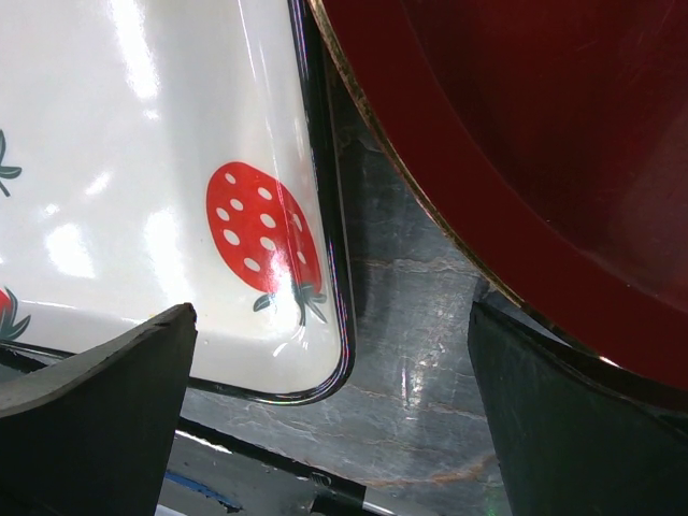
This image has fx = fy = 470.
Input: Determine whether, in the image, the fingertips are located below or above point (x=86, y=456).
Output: above
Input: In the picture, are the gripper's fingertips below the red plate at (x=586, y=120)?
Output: yes
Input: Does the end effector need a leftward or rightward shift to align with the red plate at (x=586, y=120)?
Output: right
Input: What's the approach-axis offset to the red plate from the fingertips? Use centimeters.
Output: 1.0 cm
